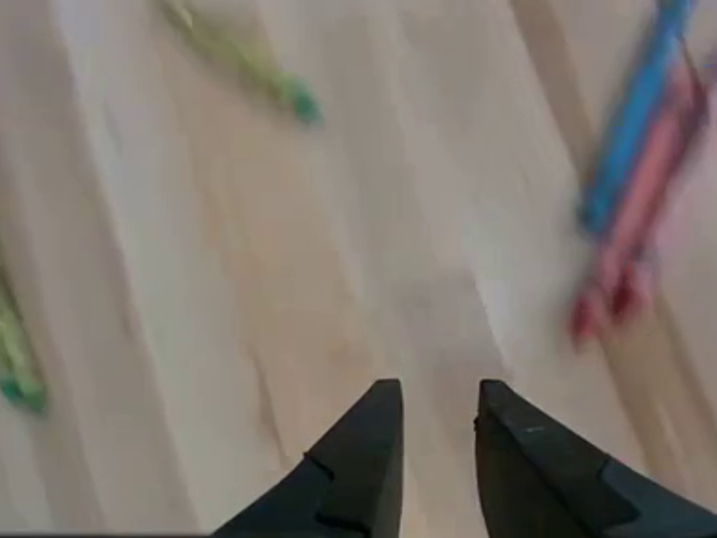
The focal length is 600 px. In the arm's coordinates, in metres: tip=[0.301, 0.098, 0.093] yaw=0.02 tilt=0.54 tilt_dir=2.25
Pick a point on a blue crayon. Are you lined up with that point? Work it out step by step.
Blue crayon: at (646, 85)
Spot straight below the gripper: (524, 384)
Offset right in the picture ~ 0.040 m
Offset up in the picture ~ 0.095 m
Picture right, in the arm's axes = (cos(yaw), sin(yaw)) = (cos(0.02), sin(0.02)) = (1.000, 0.020)
Picture up, in the arm's axes = (-sin(yaw), cos(yaw)) = (-0.020, 1.000)
Move = offset right * picture right + offset up * picture up = 0.040 * (1.000, 0.020) + 0.095 * (-0.020, 1.000) = (0.038, 0.096) m
Target = tip + move = (0.301, 0.098) + (0.038, 0.096) = (0.339, 0.194) m
Distance to move = sqrt(0.038**2 + 0.096**2) = 0.103 m
Lined up (within 0.02 m)? 0.103 >= 0.02, so no
